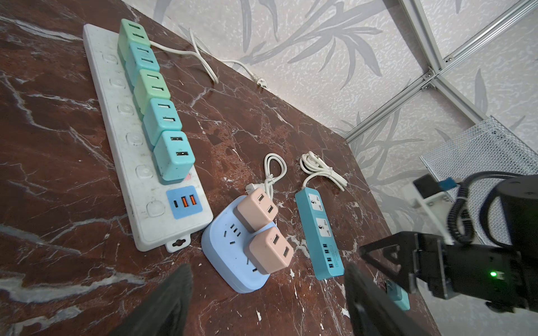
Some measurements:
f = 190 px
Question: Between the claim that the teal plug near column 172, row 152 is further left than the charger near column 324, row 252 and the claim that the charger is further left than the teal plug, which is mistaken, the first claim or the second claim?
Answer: the second claim

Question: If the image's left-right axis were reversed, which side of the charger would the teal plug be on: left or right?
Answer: right

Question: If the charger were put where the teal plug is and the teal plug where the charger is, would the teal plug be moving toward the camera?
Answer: no

